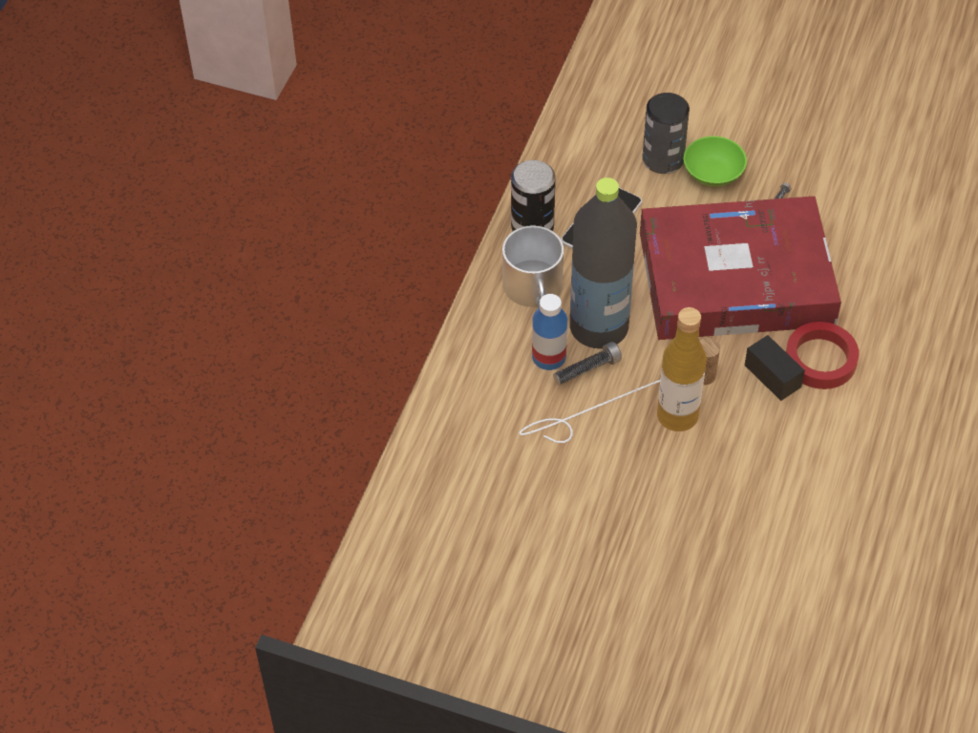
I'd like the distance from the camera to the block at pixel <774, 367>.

Roughly 2.79 m from the viewpoint.

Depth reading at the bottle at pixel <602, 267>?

I'd say 2.71 m.

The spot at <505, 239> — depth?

The camera is 2.88 m from the spot at <505, 239>.

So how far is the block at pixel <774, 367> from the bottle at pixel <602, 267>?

They're about 0.30 m apart.

